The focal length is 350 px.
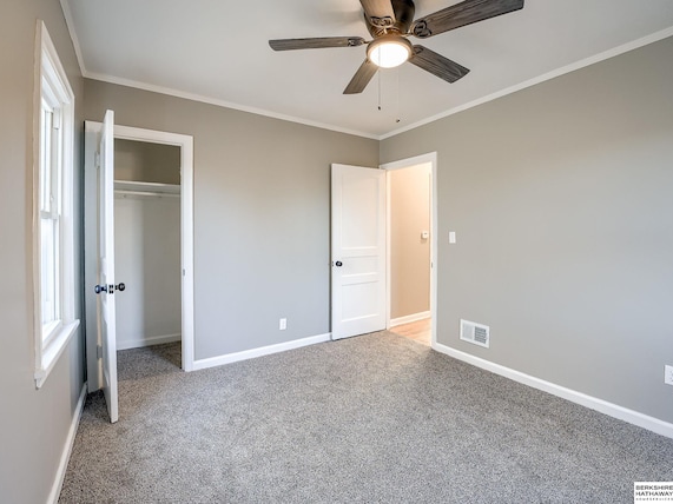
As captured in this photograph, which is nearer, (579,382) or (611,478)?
(611,478)

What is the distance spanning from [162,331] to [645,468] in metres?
4.27

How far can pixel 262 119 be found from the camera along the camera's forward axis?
348 centimetres

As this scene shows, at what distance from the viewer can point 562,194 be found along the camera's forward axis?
259 cm

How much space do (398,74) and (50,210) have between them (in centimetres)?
254

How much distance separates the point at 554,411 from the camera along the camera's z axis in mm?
2414

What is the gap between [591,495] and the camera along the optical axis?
164cm

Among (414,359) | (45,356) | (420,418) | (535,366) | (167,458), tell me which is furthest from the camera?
(414,359)

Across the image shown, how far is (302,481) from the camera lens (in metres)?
1.76

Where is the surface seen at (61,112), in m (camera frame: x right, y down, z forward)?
(-1.70, -0.87, 2.17)

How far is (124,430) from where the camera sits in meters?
2.20

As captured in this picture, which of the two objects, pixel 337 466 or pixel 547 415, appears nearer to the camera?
pixel 337 466

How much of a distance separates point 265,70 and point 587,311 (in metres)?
2.98

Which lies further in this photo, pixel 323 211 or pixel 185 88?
pixel 323 211

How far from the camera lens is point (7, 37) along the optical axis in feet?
3.78

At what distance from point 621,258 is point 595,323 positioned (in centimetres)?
49

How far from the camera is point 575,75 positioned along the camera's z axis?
248 centimetres

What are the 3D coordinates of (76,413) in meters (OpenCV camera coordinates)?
(-1.67, 1.04, 2.24)

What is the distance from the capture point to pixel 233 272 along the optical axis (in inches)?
132

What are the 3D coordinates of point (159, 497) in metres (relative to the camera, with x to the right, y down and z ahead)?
(-0.83, 1.16, 1.65)

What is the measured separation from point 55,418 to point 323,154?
3.17 m

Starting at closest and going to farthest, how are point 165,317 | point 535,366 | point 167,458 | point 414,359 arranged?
point 167,458 → point 535,366 → point 414,359 → point 165,317

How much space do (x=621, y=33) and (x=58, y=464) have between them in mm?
3953
